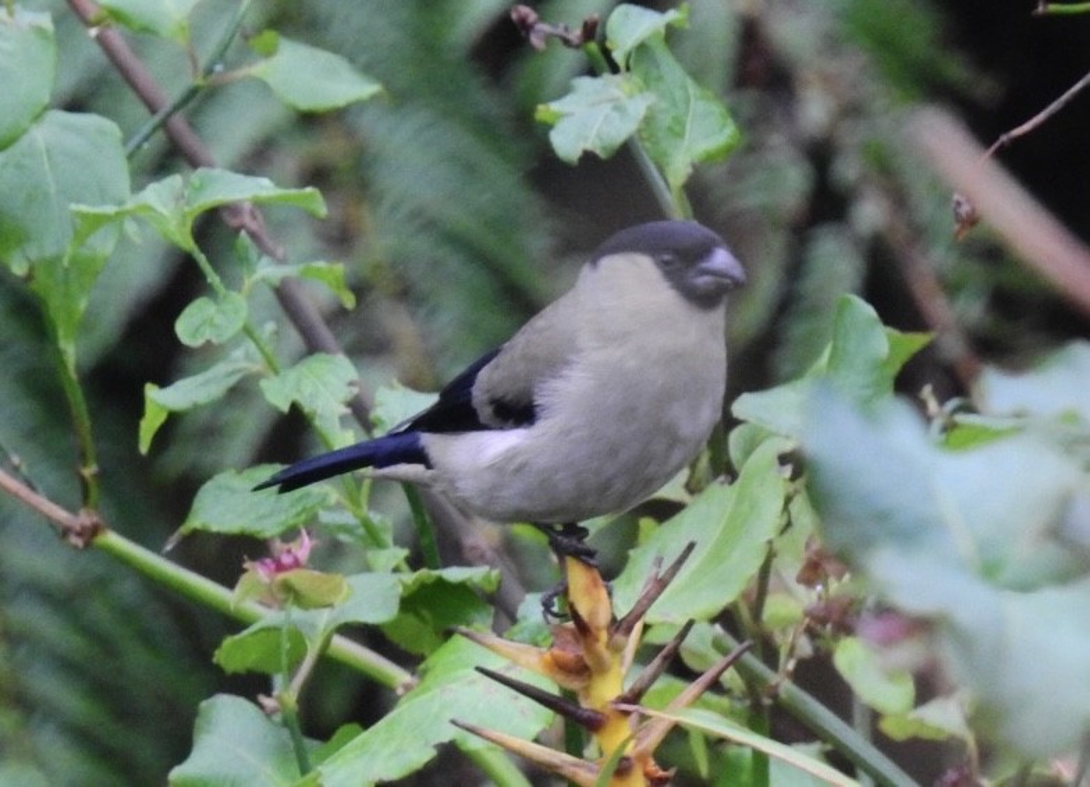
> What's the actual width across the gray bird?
58 mm, roughly.
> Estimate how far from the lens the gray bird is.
It's roughly 696 mm from the lens.
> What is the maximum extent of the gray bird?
That's around 146 mm.
